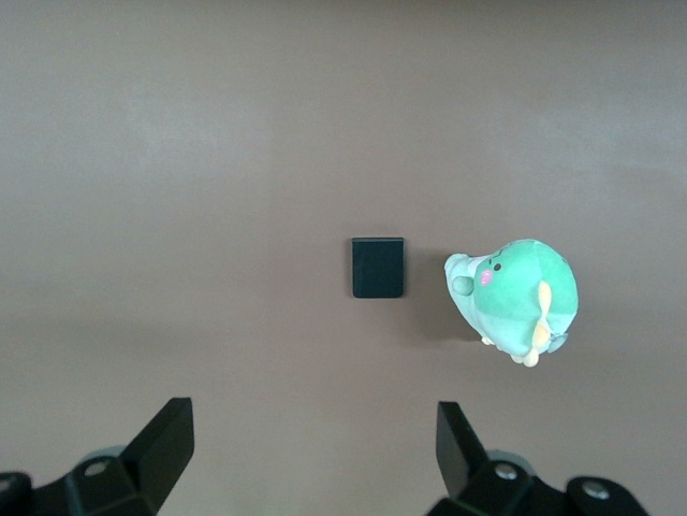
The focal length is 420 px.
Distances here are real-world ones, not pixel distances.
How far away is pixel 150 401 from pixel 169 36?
52.5 centimetres

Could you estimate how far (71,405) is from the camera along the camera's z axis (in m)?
0.635

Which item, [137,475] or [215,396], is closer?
[137,475]

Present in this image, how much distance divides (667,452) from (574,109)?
1.727 ft

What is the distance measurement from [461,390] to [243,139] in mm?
479

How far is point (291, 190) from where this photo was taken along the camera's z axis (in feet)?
1.895

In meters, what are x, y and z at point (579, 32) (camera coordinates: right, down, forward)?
(0.304, -0.296, 0.537)

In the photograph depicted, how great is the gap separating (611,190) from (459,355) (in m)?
0.310

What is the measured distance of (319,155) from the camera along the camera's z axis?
569 mm

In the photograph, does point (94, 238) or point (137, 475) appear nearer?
point (137, 475)

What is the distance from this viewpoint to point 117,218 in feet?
1.932

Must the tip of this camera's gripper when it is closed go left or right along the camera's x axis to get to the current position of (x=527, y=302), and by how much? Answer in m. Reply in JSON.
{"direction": "right", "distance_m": 0.190}

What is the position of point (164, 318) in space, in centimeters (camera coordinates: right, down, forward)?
(-26.7, 8.7, 61.0)

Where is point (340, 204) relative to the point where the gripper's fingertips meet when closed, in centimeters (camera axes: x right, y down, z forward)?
(0.3, -13.6, 41.5)

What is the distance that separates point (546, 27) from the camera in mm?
537

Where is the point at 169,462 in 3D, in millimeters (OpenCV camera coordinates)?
(-56, 64, 131)

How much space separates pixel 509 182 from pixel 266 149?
336mm

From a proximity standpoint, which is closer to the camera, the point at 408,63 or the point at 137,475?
the point at 137,475

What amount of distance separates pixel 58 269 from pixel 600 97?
796 mm

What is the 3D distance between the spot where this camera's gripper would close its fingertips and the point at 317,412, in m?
0.494

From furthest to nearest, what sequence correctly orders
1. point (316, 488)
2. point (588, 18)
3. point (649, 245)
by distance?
point (316, 488) > point (649, 245) > point (588, 18)

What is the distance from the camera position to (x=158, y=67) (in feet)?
1.827

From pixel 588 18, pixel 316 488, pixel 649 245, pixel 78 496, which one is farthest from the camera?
pixel 316 488

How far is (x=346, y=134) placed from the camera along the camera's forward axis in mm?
564

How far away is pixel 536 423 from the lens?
620mm

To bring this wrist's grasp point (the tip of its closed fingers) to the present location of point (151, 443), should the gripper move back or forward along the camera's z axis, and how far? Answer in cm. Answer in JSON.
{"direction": "back", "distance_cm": 4.5}

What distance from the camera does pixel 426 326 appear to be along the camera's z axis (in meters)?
0.603
